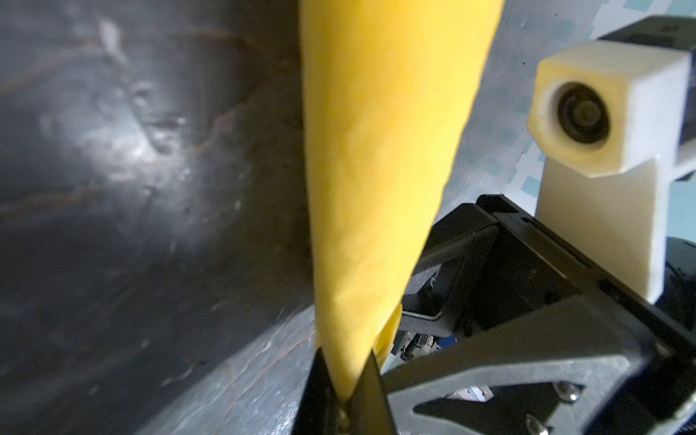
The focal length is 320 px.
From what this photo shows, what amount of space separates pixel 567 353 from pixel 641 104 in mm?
69

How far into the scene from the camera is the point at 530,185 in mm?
592

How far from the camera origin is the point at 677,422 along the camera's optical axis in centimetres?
10.7

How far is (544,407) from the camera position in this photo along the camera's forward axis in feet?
0.39

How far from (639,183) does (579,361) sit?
0.05 metres

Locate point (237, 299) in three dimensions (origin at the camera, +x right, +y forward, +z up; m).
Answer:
(-0.027, 0.081, -0.019)

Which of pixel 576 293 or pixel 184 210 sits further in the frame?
pixel 576 293

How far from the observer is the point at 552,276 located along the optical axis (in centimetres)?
12.6

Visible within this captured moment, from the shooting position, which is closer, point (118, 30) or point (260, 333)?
point (118, 30)

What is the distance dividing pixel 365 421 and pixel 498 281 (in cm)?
10.5

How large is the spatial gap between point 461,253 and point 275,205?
0.321 ft

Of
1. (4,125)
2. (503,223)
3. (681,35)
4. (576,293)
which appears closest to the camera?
(4,125)

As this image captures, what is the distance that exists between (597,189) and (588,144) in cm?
2.5

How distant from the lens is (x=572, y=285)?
4.68 inches

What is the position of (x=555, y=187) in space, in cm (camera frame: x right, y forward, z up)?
(8.8, 13.6, 1.2)

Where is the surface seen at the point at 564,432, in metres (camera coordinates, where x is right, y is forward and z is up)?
(0.075, 0.118, -0.068)

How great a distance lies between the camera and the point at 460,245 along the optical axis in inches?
5.55

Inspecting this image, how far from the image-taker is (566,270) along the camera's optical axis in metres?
0.13

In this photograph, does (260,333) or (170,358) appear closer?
(170,358)

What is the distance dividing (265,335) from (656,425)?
125 millimetres

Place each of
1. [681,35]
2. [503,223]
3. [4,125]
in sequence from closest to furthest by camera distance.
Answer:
1. [4,125]
2. [681,35]
3. [503,223]

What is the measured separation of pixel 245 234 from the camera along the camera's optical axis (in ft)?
0.23

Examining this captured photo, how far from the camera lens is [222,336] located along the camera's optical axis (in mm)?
84
